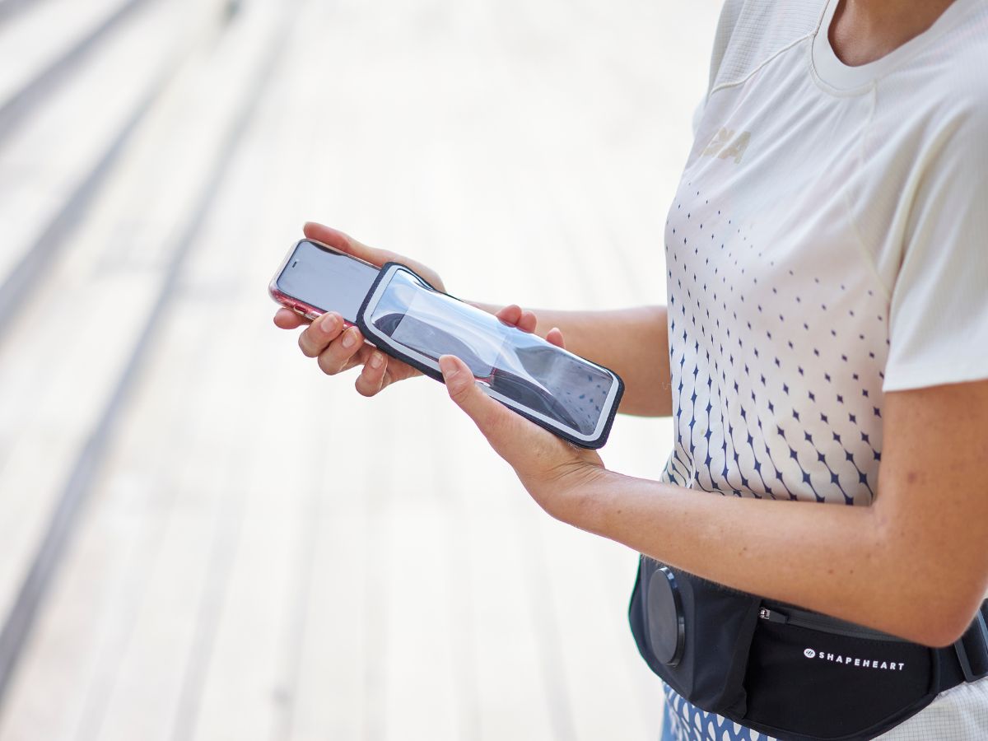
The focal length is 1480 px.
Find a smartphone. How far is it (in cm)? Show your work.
Pixel: (322, 281)
Edges: (272, 277), (372, 285)
Span in the image = sqrt((372 - 272)**2 + (285 - 277)**2) = 100 px
Actual span ~ 6.4 cm
Distance from the camera = focal length * actual span / span in the image = 1480 * 6.4 / 100 = 94.7 cm
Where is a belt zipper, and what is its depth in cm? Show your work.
Pixel: (824, 624)
Edges: (759, 612), (907, 642)
Span in the image = sqrt((907 - 759)**2 + (642 - 612)**2) = 151 px
Actual span ~ 8.0 cm
Distance from the camera = focal length * actual span / span in the image = 1480 * 8.0 / 151 = 78.4 cm
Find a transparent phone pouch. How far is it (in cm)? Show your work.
Pixel: (491, 356)
Edges: (369, 295), (612, 417)
Span in the image = sqrt((612 - 369)**2 + (417 - 295)**2) = 272 px
Actual span ~ 16.5 cm
Distance from the camera = focal length * actual span / span in the image = 1480 * 16.5 / 272 = 89.8 cm
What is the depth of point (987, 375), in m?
0.66
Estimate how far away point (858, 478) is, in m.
0.75
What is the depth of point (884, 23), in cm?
74.2
